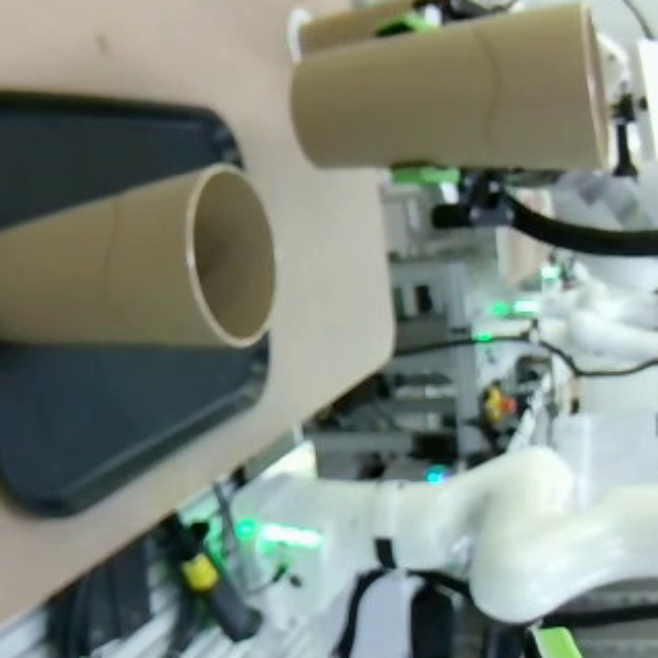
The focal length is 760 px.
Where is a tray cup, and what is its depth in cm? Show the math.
Pixel: (115, 260)
Endpoints: (121, 194), (121, 343)
Size in pixels = 343 − 194 = 149 px
True size ≈ 7.2 cm
Depth = focal length × true size ÷ size in pixels = 760 × 7.2 ÷ 149 = 36.7 cm
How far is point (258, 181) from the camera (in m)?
0.714
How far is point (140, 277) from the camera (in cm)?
33.1
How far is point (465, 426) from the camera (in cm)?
227.4
